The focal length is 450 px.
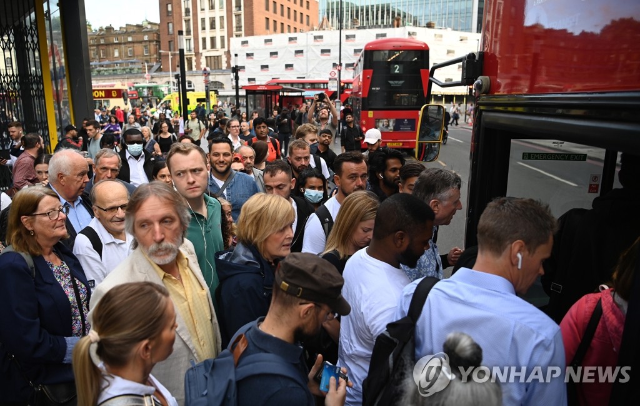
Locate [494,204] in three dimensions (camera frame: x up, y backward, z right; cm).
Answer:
(-1, -190, 74)

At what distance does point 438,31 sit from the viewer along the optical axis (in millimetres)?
60844

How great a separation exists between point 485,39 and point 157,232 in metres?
2.48

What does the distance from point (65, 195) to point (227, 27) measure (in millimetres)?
79706

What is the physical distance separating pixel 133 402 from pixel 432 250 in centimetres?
207

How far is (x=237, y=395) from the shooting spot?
1.62 meters

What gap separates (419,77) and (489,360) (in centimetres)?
1743

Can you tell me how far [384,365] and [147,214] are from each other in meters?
1.52

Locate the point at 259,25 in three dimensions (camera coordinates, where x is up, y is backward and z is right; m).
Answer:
(29.83, -75.75, -10.14)

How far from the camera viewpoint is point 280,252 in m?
2.63

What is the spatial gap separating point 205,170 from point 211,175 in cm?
180

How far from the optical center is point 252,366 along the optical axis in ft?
5.40

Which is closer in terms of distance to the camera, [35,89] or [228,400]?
[228,400]

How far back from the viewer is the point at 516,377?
5.17 feet

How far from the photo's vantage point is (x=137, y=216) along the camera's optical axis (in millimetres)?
2518

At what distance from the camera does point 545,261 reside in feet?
9.89

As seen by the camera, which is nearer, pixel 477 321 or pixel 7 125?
pixel 477 321

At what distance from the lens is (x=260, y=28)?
250 feet

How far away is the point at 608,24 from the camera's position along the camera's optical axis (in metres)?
1.63

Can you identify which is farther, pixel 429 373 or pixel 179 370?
pixel 179 370

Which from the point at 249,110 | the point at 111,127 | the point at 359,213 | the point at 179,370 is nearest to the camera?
the point at 179,370

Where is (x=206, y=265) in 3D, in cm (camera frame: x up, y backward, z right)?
(-46, -332, -84)

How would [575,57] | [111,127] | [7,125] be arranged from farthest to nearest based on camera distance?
1. [111,127]
2. [7,125]
3. [575,57]
